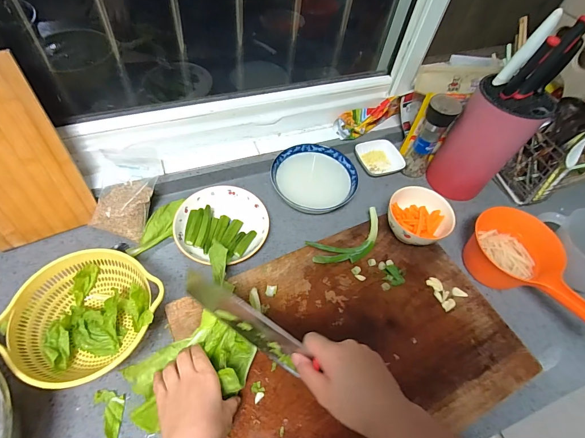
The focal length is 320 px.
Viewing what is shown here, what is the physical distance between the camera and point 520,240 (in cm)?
61.5

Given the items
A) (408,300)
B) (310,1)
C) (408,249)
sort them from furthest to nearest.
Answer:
(310,1)
(408,249)
(408,300)

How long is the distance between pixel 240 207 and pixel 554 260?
1.853 ft

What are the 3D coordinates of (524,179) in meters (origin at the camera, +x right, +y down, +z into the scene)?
(0.499, -0.086, 0.714)

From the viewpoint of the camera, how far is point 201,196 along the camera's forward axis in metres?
0.642

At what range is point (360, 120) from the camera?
755 millimetres

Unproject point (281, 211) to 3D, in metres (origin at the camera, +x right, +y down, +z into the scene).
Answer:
(-0.024, -0.015, 0.664)

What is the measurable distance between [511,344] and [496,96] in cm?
41.7

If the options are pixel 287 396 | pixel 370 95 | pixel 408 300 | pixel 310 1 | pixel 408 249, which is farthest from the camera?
pixel 310 1

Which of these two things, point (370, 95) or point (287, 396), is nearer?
point (287, 396)

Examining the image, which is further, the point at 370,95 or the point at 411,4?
the point at 370,95

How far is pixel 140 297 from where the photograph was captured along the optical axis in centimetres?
46.3

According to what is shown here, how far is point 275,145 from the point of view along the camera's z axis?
0.711 metres

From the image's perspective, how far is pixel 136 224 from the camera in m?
0.585

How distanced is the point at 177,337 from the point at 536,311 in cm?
62.9

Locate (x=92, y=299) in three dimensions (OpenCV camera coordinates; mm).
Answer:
(-331, 133, 526)

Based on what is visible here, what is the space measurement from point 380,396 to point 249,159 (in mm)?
504

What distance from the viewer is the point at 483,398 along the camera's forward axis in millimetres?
480

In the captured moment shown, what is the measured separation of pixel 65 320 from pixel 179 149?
37.0cm

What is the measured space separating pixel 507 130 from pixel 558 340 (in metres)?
0.375

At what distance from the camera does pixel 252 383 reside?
464 millimetres

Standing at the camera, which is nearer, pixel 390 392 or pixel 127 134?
pixel 390 392

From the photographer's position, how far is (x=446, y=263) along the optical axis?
0.605 m
